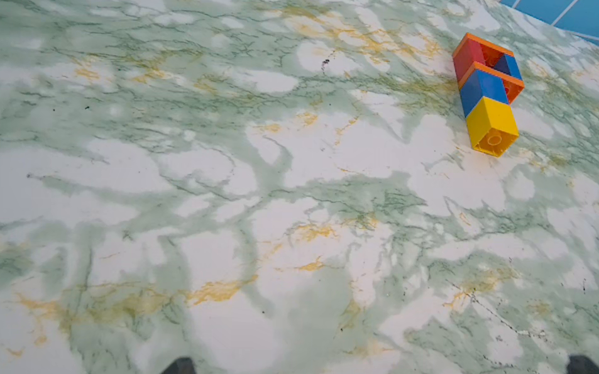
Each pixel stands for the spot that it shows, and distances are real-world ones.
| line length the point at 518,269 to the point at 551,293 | 3.1 cm |
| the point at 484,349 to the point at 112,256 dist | 23.1 cm |
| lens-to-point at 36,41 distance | 30.2 cm |
